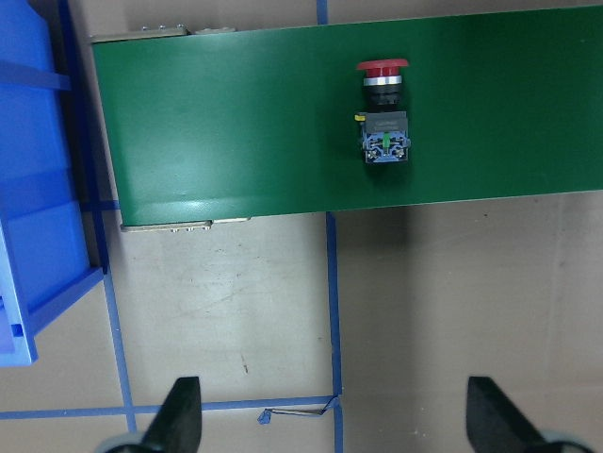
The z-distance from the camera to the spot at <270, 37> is 34.9 cm.
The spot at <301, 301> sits 47.3 cm from the camera.
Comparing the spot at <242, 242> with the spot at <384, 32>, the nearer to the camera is the spot at <384, 32>.
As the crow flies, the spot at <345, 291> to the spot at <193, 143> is 22.0 cm.
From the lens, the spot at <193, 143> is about 36.8 cm away.
